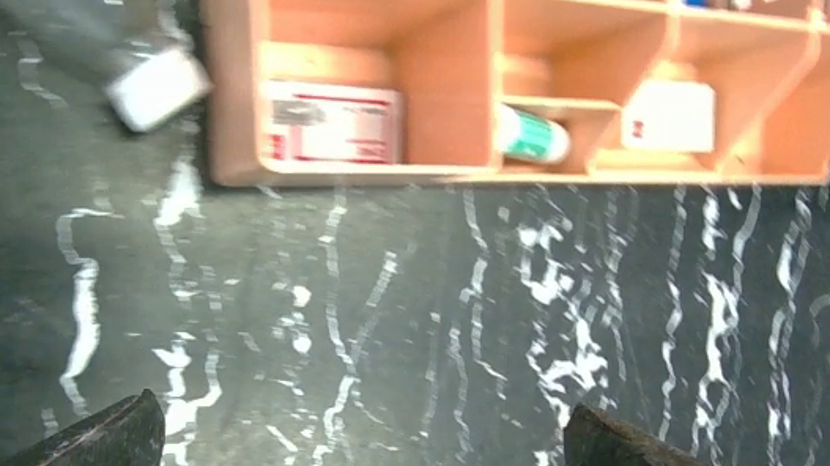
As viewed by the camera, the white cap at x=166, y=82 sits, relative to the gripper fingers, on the left.
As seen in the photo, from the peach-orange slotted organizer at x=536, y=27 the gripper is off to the left.
